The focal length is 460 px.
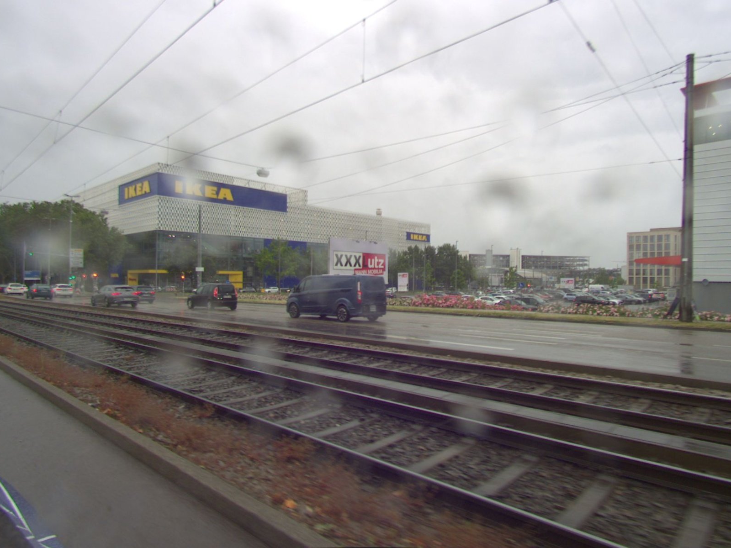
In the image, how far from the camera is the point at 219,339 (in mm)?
13587

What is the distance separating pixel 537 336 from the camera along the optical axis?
13.6 metres

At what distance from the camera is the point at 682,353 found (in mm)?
10435

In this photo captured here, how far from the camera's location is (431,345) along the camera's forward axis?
10541mm

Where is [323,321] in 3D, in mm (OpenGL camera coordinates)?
(-1699, -1883, -18621)

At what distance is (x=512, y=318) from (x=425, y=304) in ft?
36.8

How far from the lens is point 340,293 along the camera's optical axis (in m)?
19.0

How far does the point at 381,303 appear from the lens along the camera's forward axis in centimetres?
1827

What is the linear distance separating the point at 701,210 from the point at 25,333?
68.8 meters

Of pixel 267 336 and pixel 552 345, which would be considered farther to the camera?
pixel 267 336

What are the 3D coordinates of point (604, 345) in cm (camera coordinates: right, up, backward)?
(625, -180, -1184)

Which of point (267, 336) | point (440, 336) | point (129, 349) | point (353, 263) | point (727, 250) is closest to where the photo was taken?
point (129, 349)

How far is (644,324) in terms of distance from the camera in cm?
1964

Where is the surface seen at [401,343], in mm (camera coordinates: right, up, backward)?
(874, -1641, -11056)

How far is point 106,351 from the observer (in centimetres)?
1103

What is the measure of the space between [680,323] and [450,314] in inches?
442

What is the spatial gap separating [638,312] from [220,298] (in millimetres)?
23123

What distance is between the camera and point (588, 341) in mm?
12795

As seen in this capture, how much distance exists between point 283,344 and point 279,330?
99.5 inches

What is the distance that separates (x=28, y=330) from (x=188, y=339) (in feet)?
25.5

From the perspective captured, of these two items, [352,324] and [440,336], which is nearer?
[440,336]

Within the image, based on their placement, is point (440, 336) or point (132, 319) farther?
point (132, 319)

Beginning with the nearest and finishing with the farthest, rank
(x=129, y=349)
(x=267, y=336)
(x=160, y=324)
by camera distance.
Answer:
(x=129, y=349)
(x=267, y=336)
(x=160, y=324)
